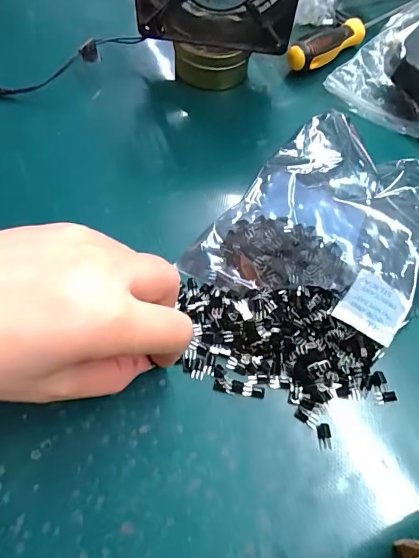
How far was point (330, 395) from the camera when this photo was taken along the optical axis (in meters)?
0.234

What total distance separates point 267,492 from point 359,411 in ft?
0.214

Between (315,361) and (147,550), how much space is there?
12.3 cm

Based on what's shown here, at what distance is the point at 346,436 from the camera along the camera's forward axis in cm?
22.7

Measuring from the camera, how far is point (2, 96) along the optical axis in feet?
1.076

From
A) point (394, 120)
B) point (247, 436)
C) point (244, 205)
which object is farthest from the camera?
point (394, 120)

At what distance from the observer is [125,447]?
219 millimetres

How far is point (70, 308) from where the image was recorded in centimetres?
15.4

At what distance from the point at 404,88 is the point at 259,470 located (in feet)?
0.994

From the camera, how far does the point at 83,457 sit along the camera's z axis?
0.217 meters

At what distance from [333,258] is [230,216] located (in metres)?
0.072

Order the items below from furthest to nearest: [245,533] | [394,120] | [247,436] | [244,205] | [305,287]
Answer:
1. [394,120]
2. [244,205]
3. [305,287]
4. [247,436]
5. [245,533]

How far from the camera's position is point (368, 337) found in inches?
9.50

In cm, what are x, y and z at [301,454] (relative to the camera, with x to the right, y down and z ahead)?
(4.7, 9.0, 22.3)

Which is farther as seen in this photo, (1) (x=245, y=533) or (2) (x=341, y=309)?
(2) (x=341, y=309)

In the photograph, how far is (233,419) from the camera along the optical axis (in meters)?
0.229

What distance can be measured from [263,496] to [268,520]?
0.033 feet

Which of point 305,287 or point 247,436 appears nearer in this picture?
point 247,436

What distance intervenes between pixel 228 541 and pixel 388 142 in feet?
1.001

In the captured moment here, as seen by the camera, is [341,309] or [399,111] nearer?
[341,309]

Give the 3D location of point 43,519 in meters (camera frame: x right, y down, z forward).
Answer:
(-0.077, 0.111, 0.203)

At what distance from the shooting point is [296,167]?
0.948 feet

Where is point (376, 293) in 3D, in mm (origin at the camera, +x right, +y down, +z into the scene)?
(99, 9, 249)
